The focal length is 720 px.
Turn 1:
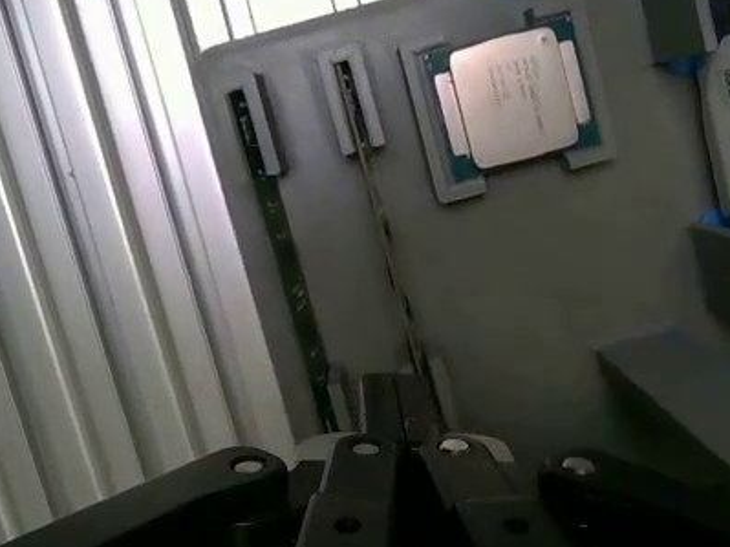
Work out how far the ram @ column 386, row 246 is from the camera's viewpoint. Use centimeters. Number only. 26.2
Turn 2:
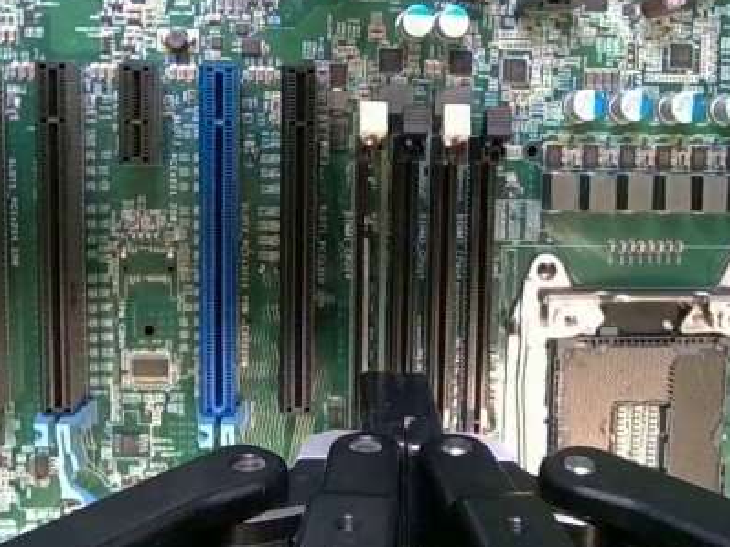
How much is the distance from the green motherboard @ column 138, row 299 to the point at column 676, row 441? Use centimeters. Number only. 15.4
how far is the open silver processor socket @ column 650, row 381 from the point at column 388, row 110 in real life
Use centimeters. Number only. 10.5
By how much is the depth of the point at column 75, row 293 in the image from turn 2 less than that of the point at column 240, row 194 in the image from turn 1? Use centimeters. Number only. 7.8
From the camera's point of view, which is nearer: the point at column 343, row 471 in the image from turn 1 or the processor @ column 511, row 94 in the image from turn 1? point at column 343, row 471 in the image from turn 1
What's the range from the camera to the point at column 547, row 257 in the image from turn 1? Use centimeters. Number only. 26.8
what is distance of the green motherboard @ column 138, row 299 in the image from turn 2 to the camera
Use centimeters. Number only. 19.1
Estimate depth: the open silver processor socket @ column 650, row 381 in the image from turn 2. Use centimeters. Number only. 20.5
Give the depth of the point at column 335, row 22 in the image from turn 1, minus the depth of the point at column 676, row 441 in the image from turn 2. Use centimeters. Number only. 4.2
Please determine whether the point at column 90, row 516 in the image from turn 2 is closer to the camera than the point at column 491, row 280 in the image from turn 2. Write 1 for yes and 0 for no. 1
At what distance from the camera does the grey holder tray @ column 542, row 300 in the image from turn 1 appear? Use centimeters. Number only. 27.1
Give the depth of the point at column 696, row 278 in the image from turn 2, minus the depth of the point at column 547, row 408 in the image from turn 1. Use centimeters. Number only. -7.5
